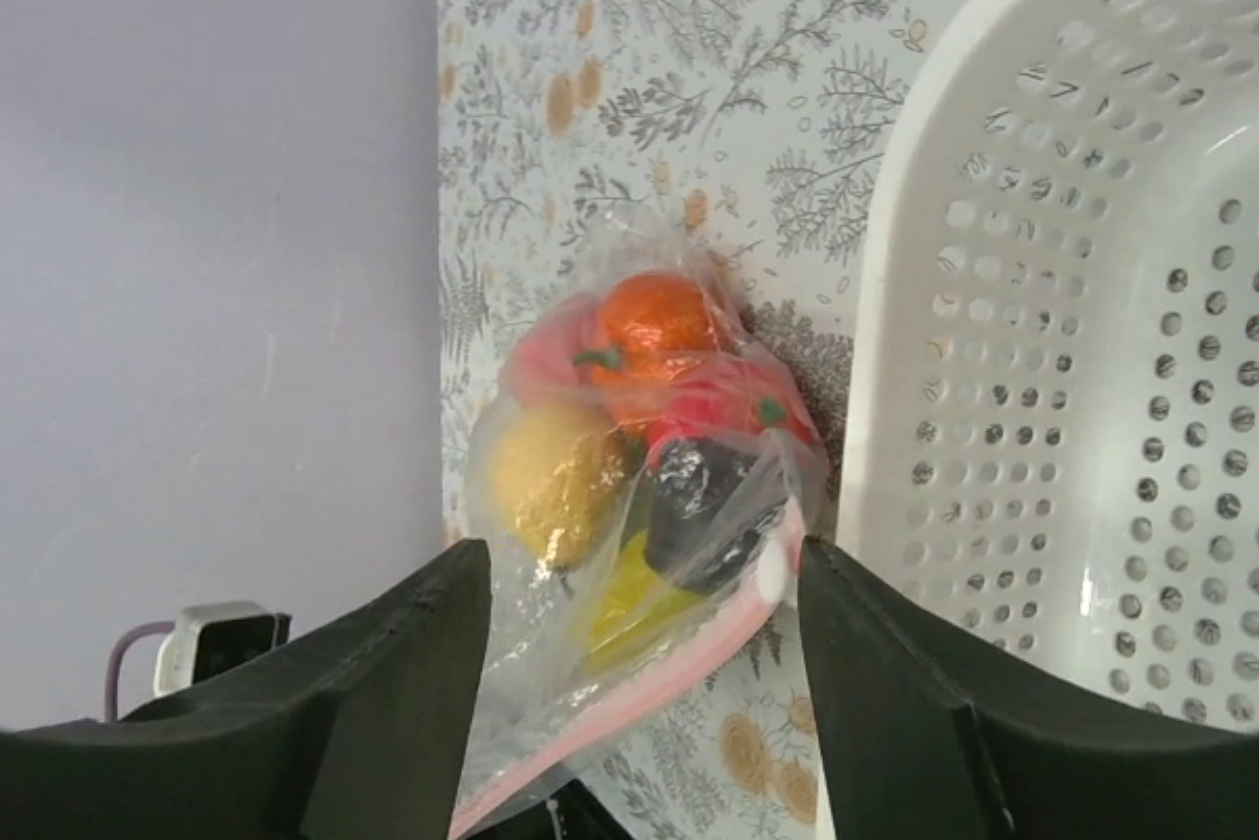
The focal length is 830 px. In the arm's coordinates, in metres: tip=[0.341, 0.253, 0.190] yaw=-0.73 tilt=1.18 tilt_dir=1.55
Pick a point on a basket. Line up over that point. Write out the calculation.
Basket: at (1081, 465)
Going straight down, the gripper lands at: (1142, 489)
Gap right in the picture ≈ -0.016 m
Gap up in the picture ≈ 0.006 m
Picture right, in the arm's axes = (cos(yaw), sin(yaw)) = (cos(-0.73), sin(-0.73)) = (0.745, -0.667)
Picture up, in the arm's axes = (-sin(yaw), cos(yaw)) = (0.667, 0.745)
Move = gap right * picture right + gap up * picture up = -0.016 * (0.745, -0.667) + 0.006 * (0.667, 0.745) = (-0.008, 0.015) m
New position = tip + move = (0.341, 0.253) + (-0.008, 0.015) = (0.333, 0.268) m
Distance to move = sqrt((-0.008)^2 + 0.015^2) = 0.017 m
Lined up before moving (within 0.02 m)? 0.017 < 0.02, so yes
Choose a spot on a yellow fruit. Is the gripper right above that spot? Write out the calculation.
Yellow fruit: at (559, 469)
Going straight down, the gripper lands at: (1142, 489)
Gap right in the picture ≈ -0.222 m
Gap up in the picture ≈ -0.010 m (measured in the arm's xy plane; from this camera angle, the point appears above the landing spot)
Picture right, in the arm's axes = (cos(yaw), sin(yaw)) = (cos(-0.73), sin(-0.73)) = (0.745, -0.667)
Picture up, in the arm's axes = (-sin(yaw), cos(yaw)) = (0.667, 0.745)
Move = gap right * picture right + gap up * picture up = -0.222 * (0.745, -0.667) + (-0.010) * (0.667, 0.745) = (-0.172, 0.141) m
New position = tip + move = (0.341, 0.253) + (-0.172, 0.141) = (0.169, 0.394) m
Distance to move = sqrt((-0.172)^2 + 0.141^2) = 0.222 m
Lined up (within 0.02 m)? 0.222 >= 0.02, so no
